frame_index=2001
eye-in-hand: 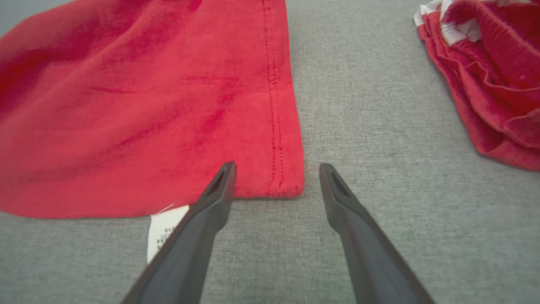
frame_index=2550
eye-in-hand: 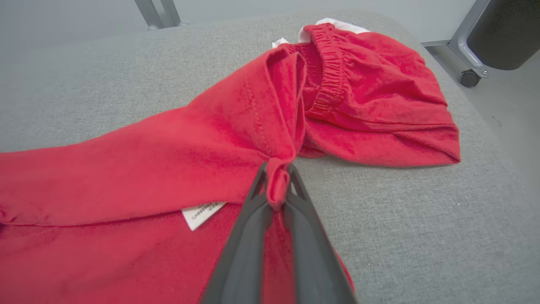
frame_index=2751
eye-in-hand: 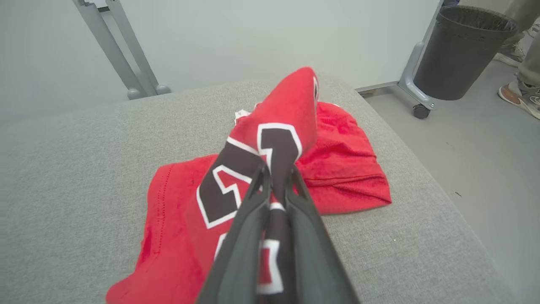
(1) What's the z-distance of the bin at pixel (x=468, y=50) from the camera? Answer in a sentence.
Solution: Seen from the camera, the bin at pixel (x=468, y=50) lies at a depth of 28.6in.
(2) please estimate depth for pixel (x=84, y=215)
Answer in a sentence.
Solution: Pixel (x=84, y=215) lies at roughly 8.5in from the camera.
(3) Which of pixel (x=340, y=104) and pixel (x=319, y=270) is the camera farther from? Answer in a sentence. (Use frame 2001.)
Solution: Between pixel (x=319, y=270) and pixel (x=340, y=104), the one that lies farther from the camera is pixel (x=340, y=104).
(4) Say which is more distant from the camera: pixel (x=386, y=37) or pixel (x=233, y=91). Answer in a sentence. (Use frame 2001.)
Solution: From the camera's viewpoint, the farther of pixel (x=386, y=37) and pixel (x=233, y=91) is pixel (x=386, y=37).
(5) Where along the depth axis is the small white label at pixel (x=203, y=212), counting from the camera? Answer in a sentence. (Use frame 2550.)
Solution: From where the picture was taken, the small white label at pixel (x=203, y=212) is about 5.6in away.
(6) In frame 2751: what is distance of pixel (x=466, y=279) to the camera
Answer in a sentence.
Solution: In camera coordinates, pixel (x=466, y=279) has a depth of 6.9in.
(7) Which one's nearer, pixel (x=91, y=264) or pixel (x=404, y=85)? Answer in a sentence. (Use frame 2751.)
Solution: Between pixel (x=91, y=264) and pixel (x=404, y=85), the one more in the foreground is pixel (x=91, y=264).
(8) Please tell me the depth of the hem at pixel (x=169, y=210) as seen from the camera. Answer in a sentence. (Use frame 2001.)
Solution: From where the picture was taken, the hem at pixel (x=169, y=210) is about 4.4in away.
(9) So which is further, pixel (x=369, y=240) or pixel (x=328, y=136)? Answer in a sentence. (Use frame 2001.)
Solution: Comparing how far pixel (x=369, y=240) and pixel (x=328, y=136) are from the camera, the farther is pixel (x=328, y=136).
